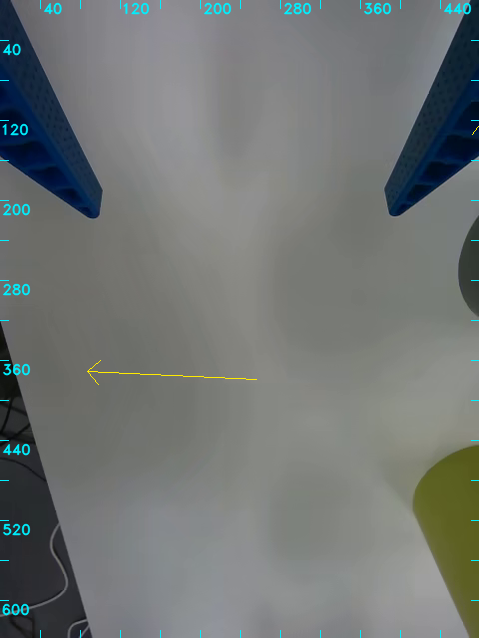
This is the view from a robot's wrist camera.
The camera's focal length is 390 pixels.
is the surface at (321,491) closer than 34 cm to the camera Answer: Nope.
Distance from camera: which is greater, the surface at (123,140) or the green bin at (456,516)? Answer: The green bin at (456,516).
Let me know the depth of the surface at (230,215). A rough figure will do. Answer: Approx. 35 cm.
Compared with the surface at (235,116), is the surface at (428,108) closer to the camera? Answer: Yep.
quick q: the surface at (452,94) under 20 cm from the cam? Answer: Yep.
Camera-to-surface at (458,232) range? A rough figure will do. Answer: Approx. 38 cm.
